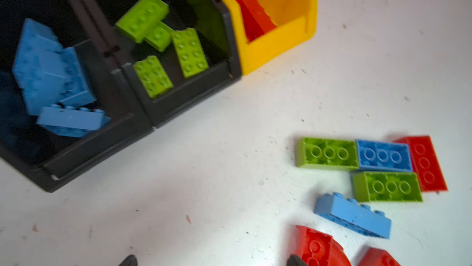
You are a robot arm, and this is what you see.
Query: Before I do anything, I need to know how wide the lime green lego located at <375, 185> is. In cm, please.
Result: About 3.1 cm.
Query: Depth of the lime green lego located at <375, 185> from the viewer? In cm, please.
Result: Depth: 22.5 cm.
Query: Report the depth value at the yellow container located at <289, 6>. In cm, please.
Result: The yellow container located at <289, 6> sits about 25.9 cm away.
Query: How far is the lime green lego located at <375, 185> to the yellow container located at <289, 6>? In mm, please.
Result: I'd say 240 mm.
